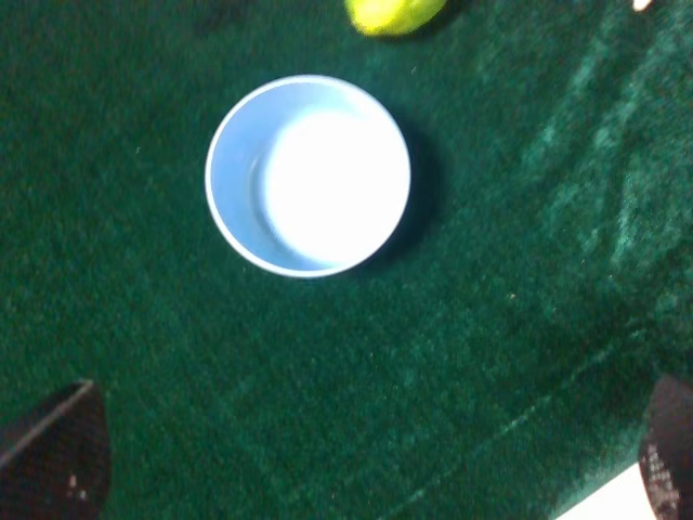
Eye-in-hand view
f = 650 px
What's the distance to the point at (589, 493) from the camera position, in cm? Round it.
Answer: 40 cm
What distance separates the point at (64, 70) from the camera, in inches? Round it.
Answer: 17 in
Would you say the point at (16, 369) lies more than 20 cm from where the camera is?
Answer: yes
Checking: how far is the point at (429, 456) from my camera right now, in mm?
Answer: 405 mm
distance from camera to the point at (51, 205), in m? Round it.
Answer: 0.43 m
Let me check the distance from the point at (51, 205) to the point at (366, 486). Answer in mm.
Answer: 268 mm
